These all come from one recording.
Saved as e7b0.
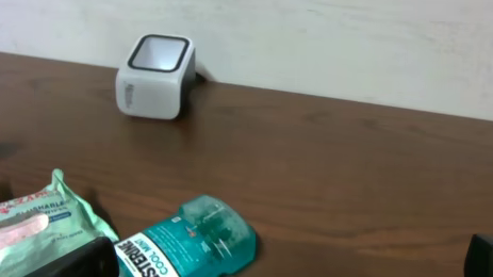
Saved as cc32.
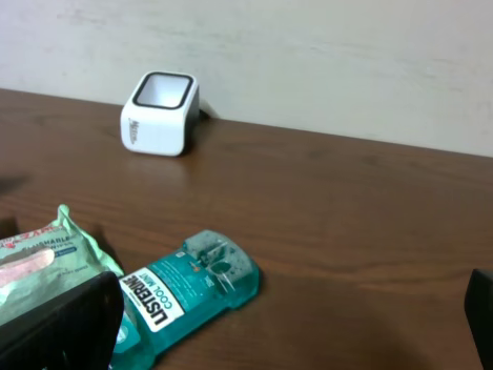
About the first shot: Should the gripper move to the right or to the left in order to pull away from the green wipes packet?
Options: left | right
right
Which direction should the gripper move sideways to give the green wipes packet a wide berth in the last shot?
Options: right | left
right
